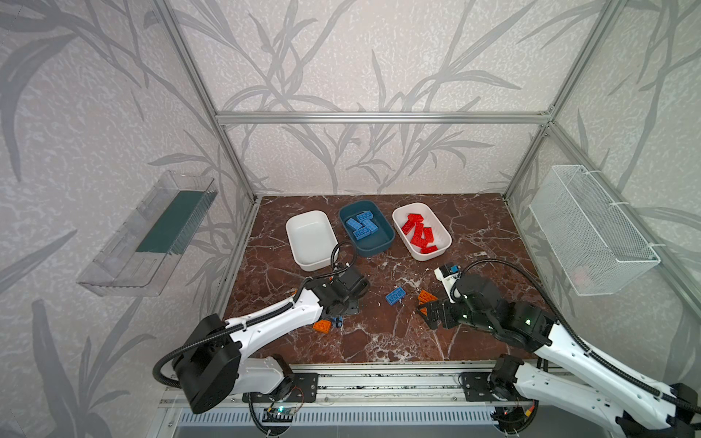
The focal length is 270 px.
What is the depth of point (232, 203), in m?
1.125
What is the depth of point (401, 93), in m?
0.920
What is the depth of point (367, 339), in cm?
83.9
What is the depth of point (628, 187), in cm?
70.5
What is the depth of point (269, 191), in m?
1.254
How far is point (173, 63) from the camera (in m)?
0.781
